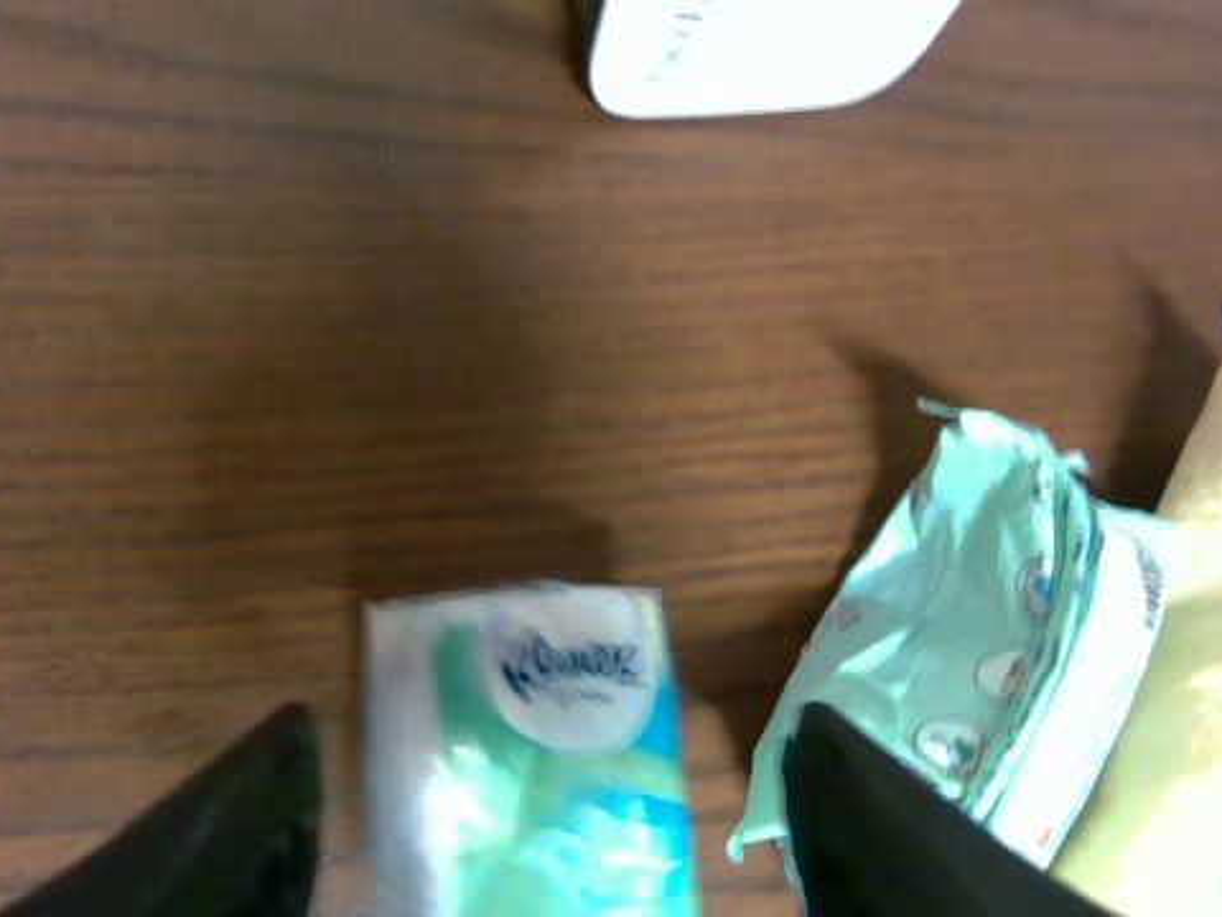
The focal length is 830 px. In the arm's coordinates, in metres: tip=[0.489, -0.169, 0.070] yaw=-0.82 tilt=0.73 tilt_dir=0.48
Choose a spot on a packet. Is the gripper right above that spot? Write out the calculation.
Packet: at (530, 824)
Where the gripper would land: (476, 726)
Error right in the picture: about 0.010 m
Error up in the picture: about -0.015 m
Picture right, in the arm's axes = (cos(yaw), sin(yaw)) = (cos(-0.82), sin(-0.82)) = (0.682, -0.731)
Picture up, in the arm's axes = (-sin(yaw), cos(yaw)) = (0.731, 0.682)
Move = error right * picture right + error up * picture up = 0.010 * (0.682, -0.731) + (-0.015) * (0.731, 0.682) = (-0.004, -0.018) m
Target = tip + move = (0.489, -0.169) + (-0.004, -0.018) = (0.485, -0.187) m
Length of the move = sqrt((-0.004)^2 + (-0.018)^2) = 0.018 m
Lined up (within 0.02 m)? 0.018 < 0.02, so yes
